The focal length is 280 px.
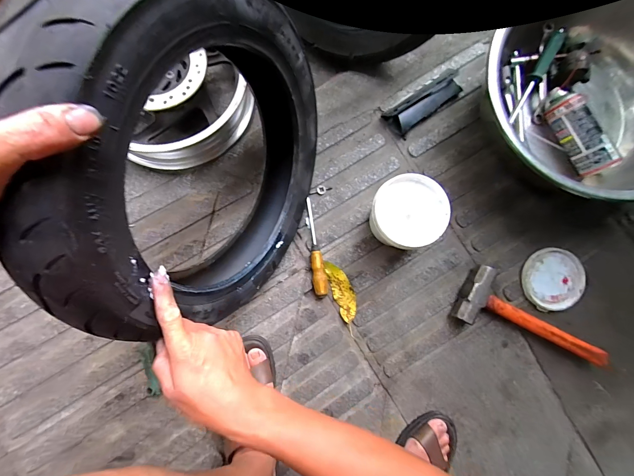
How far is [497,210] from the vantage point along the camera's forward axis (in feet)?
1.99

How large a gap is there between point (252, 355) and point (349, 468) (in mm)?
288

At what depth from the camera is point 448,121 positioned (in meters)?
0.62

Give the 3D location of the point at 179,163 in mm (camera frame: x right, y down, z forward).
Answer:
(-285, -153, 589)

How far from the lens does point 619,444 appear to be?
2.068 feet

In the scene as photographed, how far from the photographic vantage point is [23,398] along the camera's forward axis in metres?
0.50

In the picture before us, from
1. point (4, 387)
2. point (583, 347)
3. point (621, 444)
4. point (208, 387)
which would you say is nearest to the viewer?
point (208, 387)

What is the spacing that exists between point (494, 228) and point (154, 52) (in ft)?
2.09

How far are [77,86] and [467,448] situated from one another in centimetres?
79.9

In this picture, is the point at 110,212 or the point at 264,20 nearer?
the point at 110,212

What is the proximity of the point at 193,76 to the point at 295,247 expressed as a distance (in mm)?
367

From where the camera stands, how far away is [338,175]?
611 millimetres

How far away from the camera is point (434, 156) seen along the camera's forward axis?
2.012 feet

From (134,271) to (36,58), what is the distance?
172mm

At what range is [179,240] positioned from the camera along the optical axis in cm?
57.1

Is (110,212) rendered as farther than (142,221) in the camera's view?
No

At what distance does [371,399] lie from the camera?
0.57 metres

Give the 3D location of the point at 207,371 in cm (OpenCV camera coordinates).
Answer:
(-10.8, 13.3, 28.3)

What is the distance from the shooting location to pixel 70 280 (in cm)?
22.4

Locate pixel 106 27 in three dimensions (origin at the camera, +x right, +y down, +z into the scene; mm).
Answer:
(-138, -138, 187)

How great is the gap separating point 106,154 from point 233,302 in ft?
0.91

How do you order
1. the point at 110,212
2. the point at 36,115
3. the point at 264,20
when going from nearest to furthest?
the point at 36,115 < the point at 110,212 < the point at 264,20
